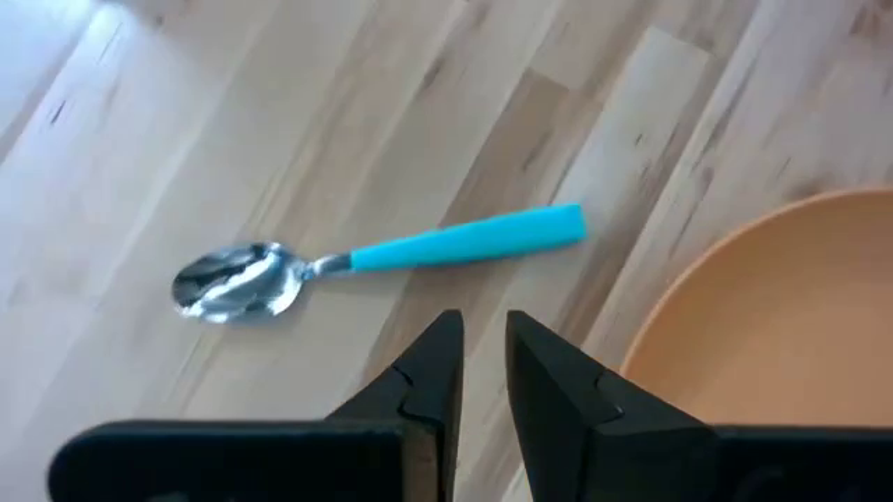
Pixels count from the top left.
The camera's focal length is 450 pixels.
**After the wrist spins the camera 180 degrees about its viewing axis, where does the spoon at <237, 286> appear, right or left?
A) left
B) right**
B)

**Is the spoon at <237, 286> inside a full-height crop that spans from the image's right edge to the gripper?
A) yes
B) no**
B)

